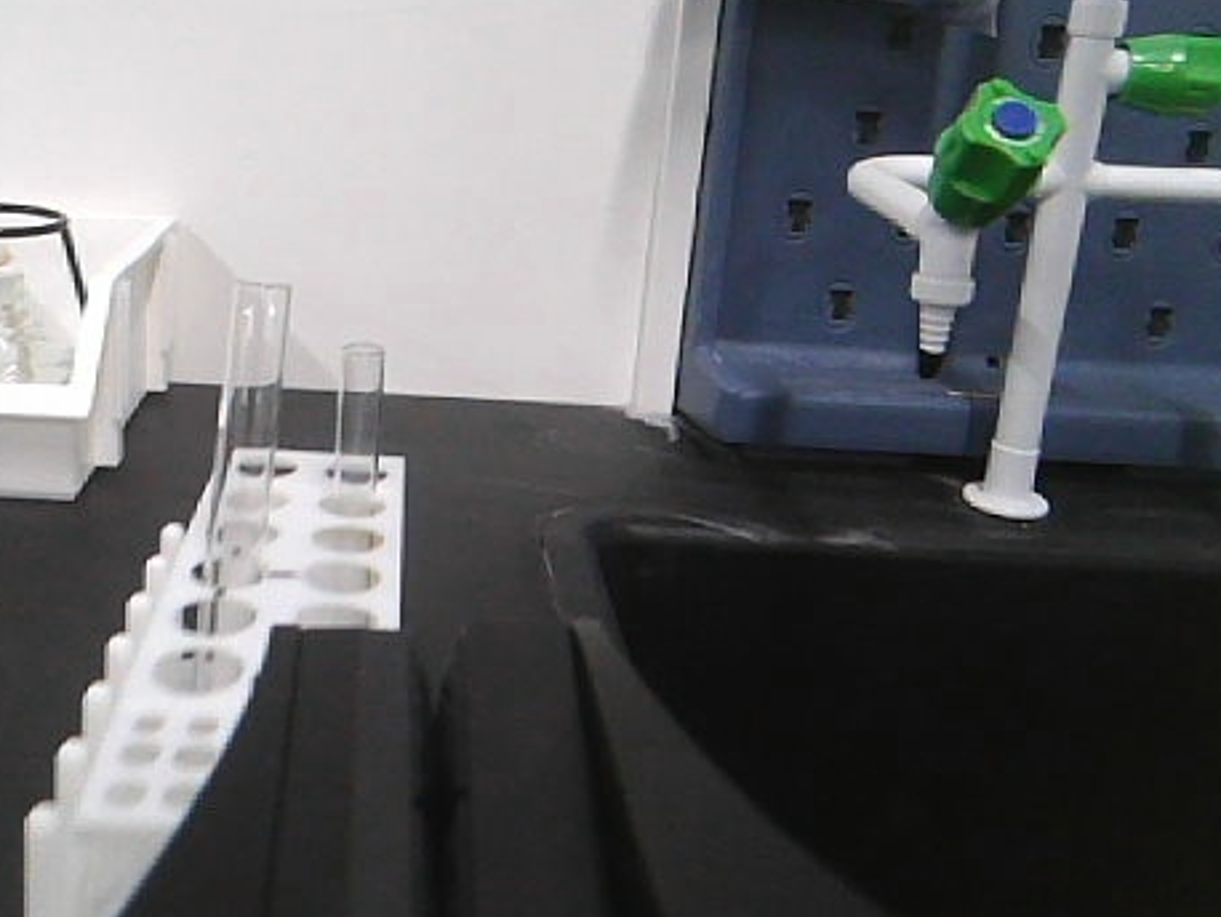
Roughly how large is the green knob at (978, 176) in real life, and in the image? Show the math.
Physical size ≈ 5.4 cm
Opposite edges: (955, 222), (1022, 94)
Size in pixels = √((1022 − 955)² + (222 − 94)²) = 144 px
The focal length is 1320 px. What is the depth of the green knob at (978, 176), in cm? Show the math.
Distance = focal length × physical size / size in pixels = 1320 × 5.4 / 144 = 49.5 cm
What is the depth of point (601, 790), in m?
0.092
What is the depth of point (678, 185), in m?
0.848
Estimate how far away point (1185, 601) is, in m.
0.702
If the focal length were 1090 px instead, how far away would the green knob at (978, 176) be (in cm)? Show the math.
Distance = focal length × physical size / size in pixels = 1090 × 5.4 / 144 = 40.9 cm
